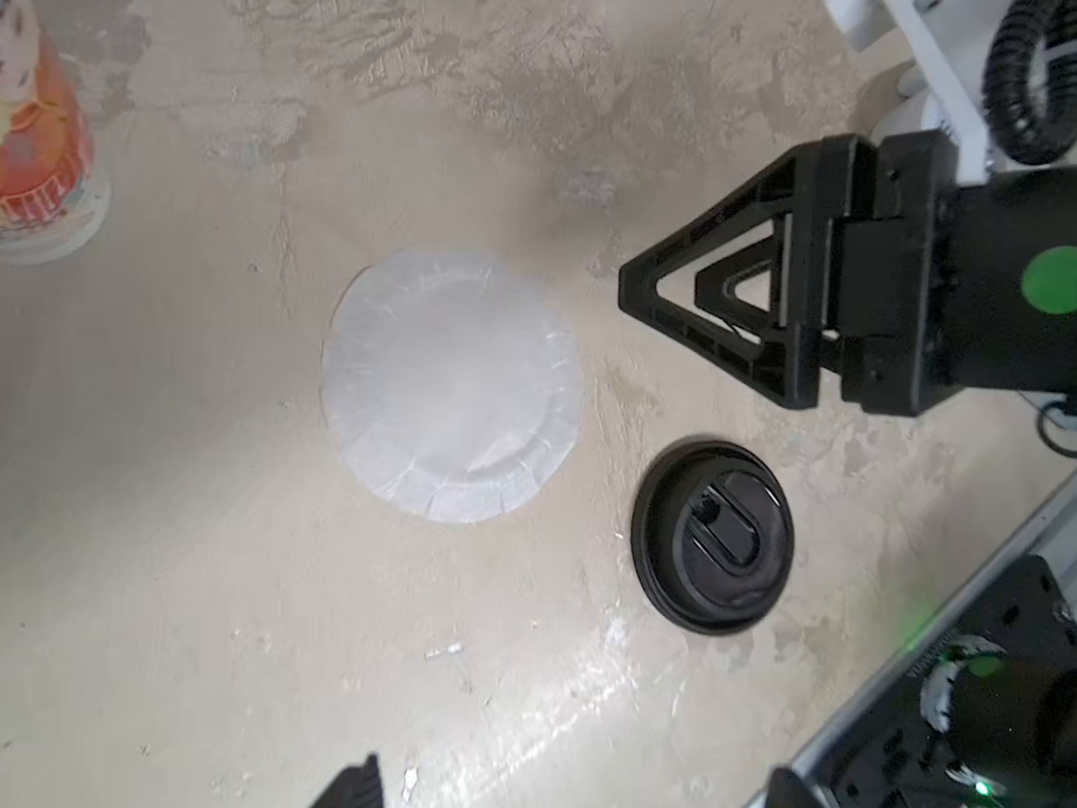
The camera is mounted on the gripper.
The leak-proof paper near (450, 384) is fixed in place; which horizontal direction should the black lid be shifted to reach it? left
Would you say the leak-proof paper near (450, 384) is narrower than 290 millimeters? yes
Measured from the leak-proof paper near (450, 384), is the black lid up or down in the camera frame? down
